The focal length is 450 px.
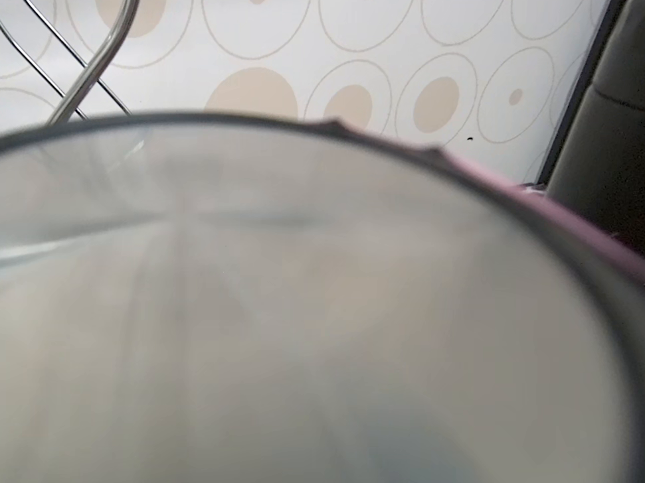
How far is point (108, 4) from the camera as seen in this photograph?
0.317 metres

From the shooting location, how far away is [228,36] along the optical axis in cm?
38.3

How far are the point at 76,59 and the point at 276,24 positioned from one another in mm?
181

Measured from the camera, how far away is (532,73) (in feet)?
1.963

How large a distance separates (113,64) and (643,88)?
12.93 inches

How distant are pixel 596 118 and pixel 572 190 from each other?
0.025 metres

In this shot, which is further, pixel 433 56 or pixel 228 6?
pixel 433 56

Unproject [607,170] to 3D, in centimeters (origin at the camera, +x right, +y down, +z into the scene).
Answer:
(9.2, -2.3, 18.8)

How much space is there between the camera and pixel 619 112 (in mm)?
183

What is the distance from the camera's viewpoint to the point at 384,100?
1.664ft

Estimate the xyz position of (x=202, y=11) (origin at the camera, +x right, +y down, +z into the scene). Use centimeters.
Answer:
(-10.2, -18.3, 36.1)

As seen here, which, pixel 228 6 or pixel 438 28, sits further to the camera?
pixel 438 28

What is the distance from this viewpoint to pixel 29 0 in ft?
0.927

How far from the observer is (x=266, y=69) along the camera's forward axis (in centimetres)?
41.7

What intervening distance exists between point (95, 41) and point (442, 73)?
1.197 feet

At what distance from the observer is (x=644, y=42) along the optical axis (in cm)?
17.4

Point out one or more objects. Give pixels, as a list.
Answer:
- pink thermos [180,383]
